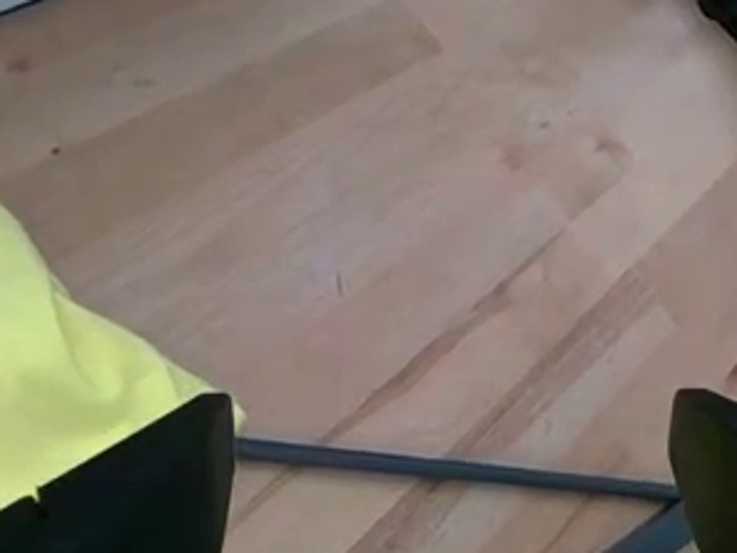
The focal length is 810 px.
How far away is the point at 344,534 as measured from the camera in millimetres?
377

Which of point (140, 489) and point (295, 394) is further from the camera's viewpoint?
point (295, 394)

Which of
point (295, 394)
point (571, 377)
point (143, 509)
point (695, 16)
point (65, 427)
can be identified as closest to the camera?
point (143, 509)

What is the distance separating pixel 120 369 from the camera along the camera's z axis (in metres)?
0.311

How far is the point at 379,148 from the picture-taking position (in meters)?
0.478

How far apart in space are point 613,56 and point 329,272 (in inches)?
12.50

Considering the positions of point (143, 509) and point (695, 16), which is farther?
point (695, 16)

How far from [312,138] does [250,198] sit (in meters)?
0.058

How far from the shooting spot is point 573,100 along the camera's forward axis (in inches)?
22.34

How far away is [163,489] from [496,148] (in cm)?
46.2

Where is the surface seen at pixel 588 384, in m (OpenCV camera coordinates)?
(0.129, 0.063, 0.472)

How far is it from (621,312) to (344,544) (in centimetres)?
23.8

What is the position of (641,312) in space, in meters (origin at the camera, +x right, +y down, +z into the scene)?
(0.174, 0.023, 0.514)

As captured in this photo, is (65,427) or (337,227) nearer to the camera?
(65,427)

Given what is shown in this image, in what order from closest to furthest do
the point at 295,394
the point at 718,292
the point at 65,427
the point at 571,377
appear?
the point at 65,427 < the point at 295,394 < the point at 571,377 < the point at 718,292

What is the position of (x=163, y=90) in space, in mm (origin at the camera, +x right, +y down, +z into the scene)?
(-110, -99, 433)

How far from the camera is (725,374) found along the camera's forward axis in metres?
0.523

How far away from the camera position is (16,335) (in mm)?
286

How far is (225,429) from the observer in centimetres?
10.1

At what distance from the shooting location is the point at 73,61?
41.7 centimetres

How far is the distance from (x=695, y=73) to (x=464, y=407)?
1.244ft

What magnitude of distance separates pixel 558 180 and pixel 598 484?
19.8cm

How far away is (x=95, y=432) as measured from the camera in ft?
0.991
